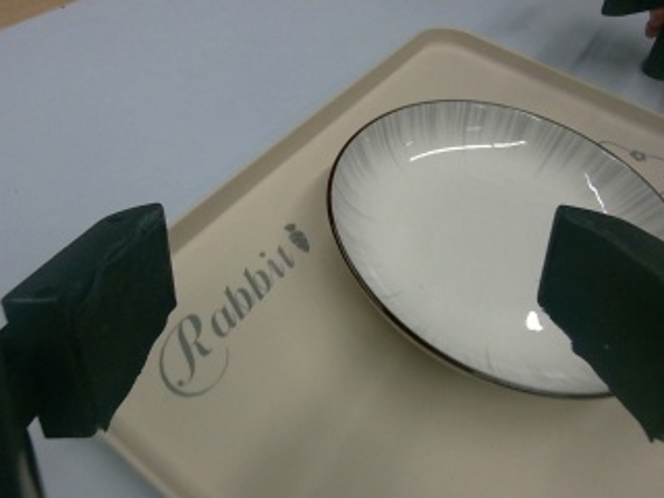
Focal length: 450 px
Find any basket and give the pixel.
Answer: Not found.
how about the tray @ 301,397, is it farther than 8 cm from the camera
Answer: Yes.
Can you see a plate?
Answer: Yes.
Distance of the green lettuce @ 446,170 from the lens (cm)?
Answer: Not found.
